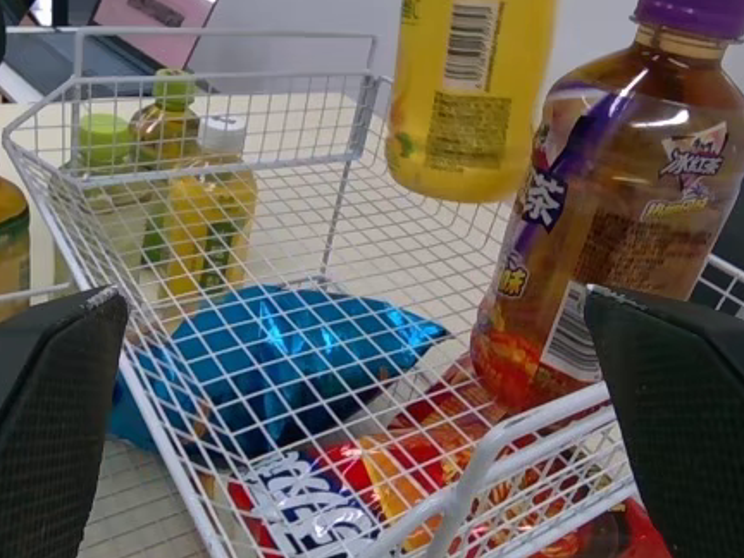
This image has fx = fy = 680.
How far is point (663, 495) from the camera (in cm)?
8.2
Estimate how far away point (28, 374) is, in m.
0.068
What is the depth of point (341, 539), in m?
0.238
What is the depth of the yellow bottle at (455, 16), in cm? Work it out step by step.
True size ≈ 5.4 cm
Edges: (401, 10), (552, 27)
Size in the image = √((552 − 401)² + (27 − 10)²) = 152 px
Distance = focal length × true size ÷ size in the image = 680 × 5.4 ÷ 152 = 24.2 cm
